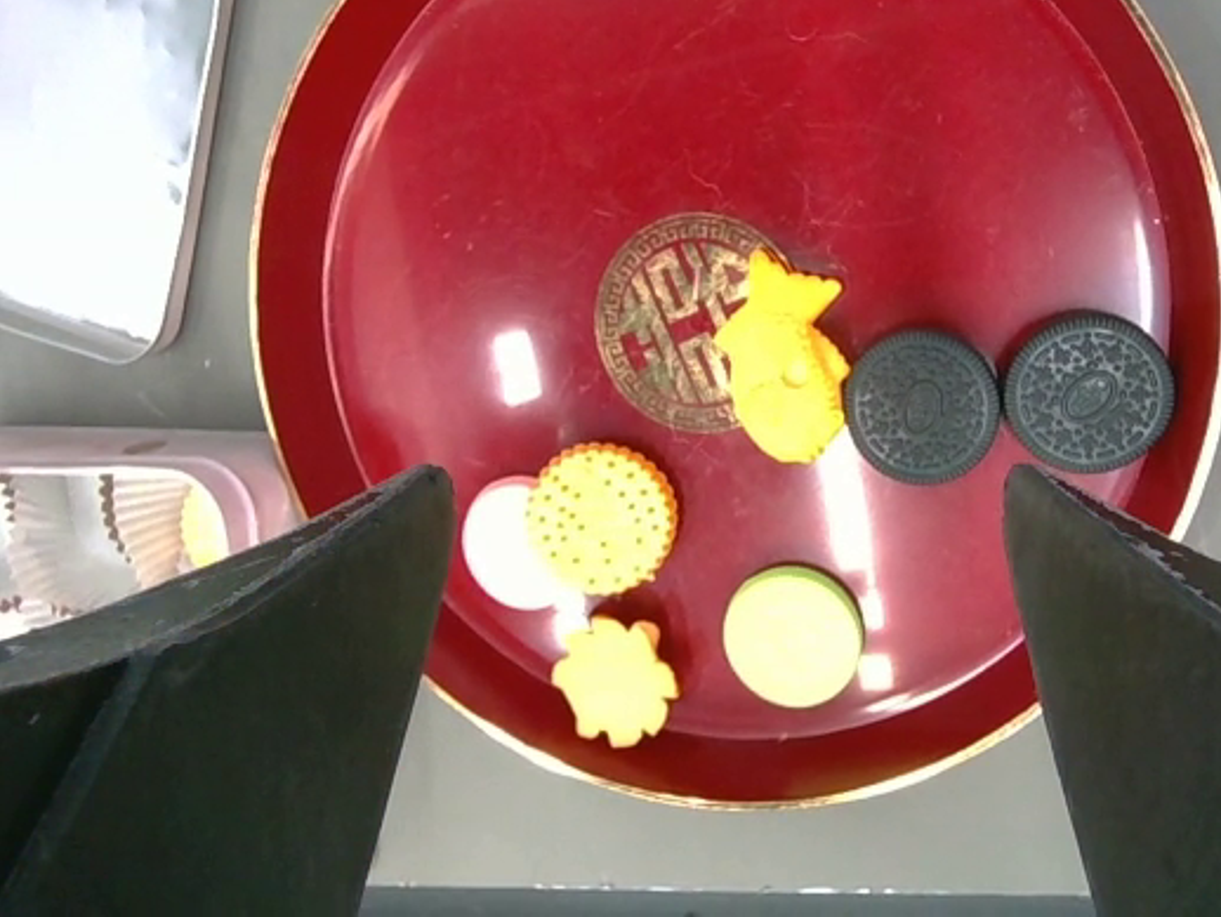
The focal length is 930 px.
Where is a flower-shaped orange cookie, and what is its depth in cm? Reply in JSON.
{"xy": [616, 682], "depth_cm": 30.2}
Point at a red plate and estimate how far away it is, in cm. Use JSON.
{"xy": [694, 27], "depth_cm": 28.4}
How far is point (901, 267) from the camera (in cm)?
27.7
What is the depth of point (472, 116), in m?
0.305
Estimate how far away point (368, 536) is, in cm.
11.4
